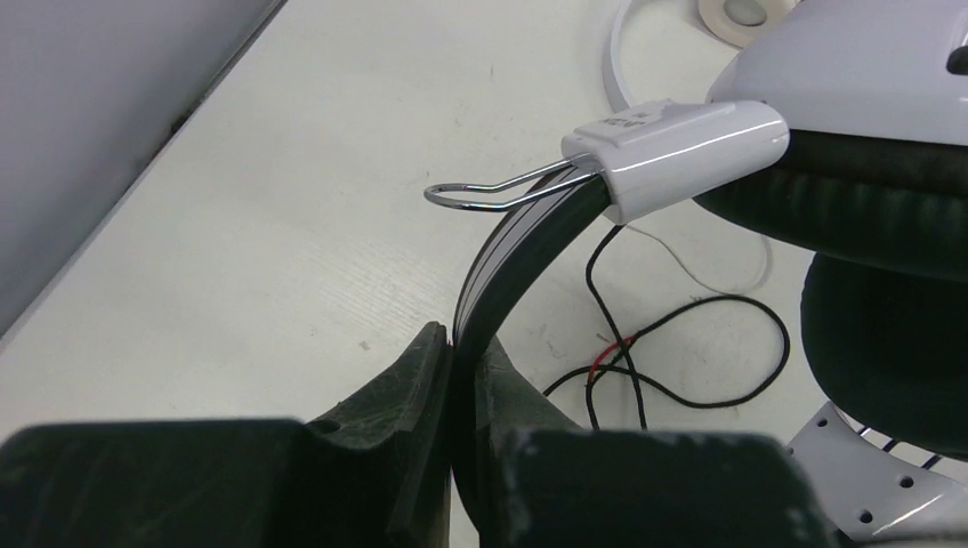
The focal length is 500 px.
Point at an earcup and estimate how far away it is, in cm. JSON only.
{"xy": [858, 199], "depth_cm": 9.2}
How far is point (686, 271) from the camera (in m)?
0.432
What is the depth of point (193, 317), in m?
0.384
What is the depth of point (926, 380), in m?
0.145
